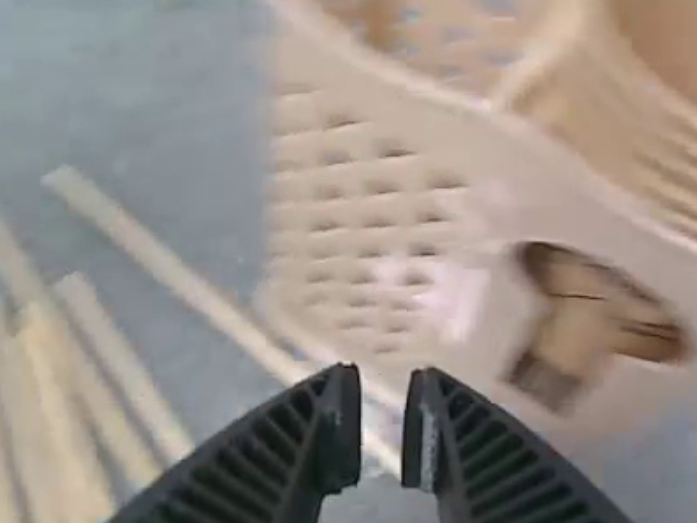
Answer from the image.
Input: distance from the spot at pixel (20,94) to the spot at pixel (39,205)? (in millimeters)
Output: Approximately 62 millimeters.
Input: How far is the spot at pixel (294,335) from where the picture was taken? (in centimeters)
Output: I'd say 30.5 centimeters.
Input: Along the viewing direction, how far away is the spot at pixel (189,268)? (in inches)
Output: 12.4 inches from the camera.
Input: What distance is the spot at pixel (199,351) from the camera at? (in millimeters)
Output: That's 299 millimeters.
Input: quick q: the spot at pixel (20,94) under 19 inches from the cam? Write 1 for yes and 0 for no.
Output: 1
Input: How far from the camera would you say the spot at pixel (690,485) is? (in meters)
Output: Around 0.287 meters.
